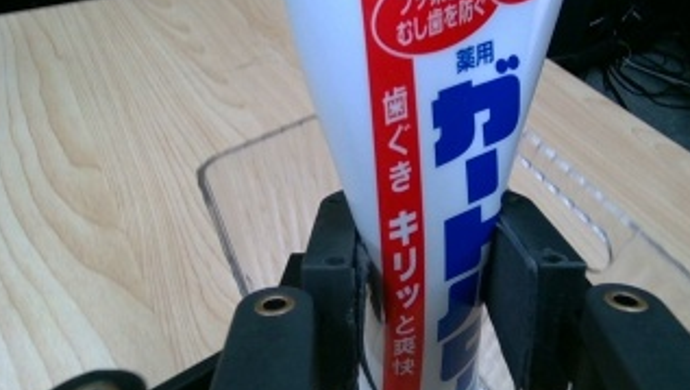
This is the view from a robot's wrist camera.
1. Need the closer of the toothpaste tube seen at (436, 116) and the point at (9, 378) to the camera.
The toothpaste tube seen at (436, 116).
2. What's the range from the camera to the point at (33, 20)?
401 millimetres.
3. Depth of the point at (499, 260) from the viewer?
82 millimetres.
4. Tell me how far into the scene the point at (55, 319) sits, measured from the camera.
224 millimetres.
